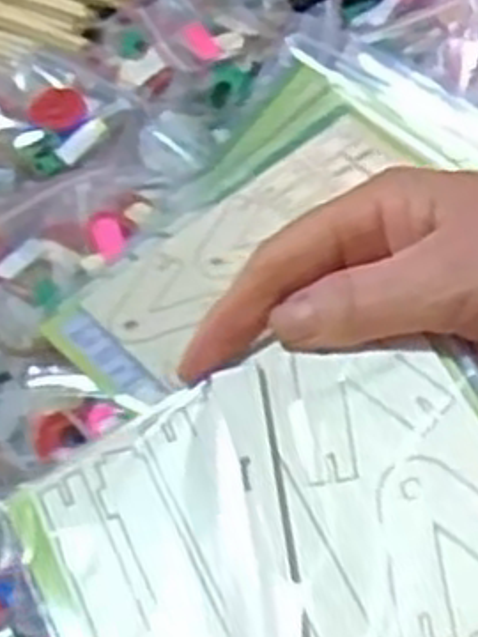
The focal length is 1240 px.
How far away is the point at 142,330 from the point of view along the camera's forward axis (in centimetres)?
59.0

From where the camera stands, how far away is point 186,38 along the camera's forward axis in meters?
0.772

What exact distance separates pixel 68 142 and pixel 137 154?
0.041 metres

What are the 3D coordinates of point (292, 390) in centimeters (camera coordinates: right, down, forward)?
(1.6, 2.1, 37.5)

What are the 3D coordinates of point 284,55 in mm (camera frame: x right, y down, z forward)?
(26, -153, 715)

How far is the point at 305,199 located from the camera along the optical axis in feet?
2.081

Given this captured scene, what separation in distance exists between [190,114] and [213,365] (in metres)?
0.370

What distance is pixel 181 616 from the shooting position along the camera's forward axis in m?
0.358

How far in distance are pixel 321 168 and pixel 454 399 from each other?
0.304 metres

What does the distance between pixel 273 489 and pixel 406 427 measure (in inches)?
1.66

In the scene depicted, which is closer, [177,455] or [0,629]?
[177,455]

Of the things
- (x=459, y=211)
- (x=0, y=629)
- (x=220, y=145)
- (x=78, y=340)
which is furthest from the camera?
(x=220, y=145)

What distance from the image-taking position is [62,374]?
586mm

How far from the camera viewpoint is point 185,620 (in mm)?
357

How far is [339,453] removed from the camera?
0.361 meters

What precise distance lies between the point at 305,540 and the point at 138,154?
40.6 centimetres

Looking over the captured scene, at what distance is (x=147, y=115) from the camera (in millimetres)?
736

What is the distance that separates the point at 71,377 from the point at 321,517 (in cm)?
25.3

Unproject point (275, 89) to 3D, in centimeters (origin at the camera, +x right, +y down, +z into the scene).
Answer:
(2.1, -13.1, 70.4)

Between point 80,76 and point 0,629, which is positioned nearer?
point 0,629

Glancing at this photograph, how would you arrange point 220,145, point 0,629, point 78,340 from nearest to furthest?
point 0,629 < point 78,340 < point 220,145

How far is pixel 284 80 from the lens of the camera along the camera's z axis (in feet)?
2.317

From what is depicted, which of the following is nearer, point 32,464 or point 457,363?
point 457,363
